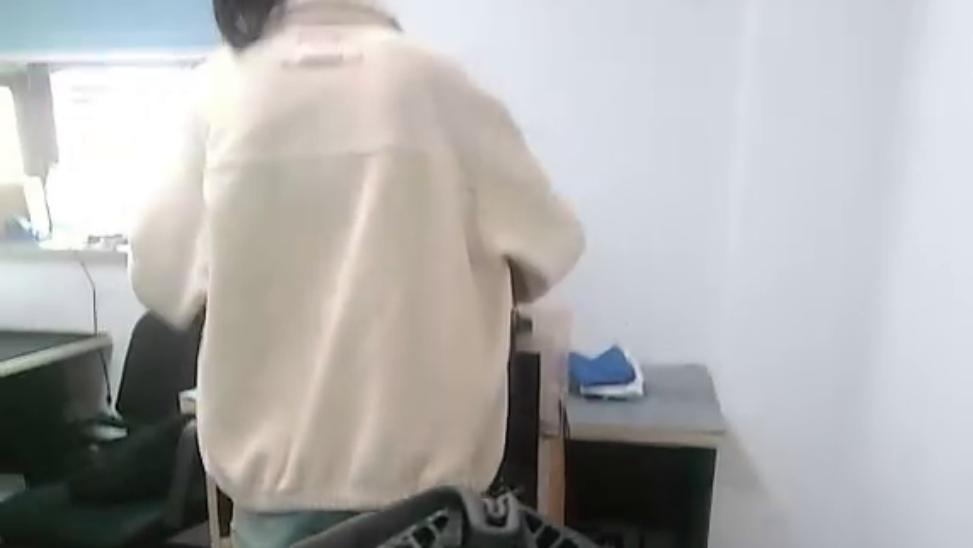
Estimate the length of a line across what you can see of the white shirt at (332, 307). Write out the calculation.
True span ~ 60.6 cm
Opposite edges: (254, 508), (431, 53)
Span in the image = sqrt((431 - 254)**2 + (508 - 53)**2) = 488 px
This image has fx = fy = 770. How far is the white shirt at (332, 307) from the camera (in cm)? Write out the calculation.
Depth = focal length * true span / span in the image = 770 * 60.6 / 488 = 95.6 cm
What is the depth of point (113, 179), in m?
2.065
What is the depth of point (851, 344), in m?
1.625
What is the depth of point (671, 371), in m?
1.714
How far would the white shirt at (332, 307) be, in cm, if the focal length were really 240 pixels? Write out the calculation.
Depth = focal length * true span / span in the image = 240 * 60.6 / 488 = 29.8 cm
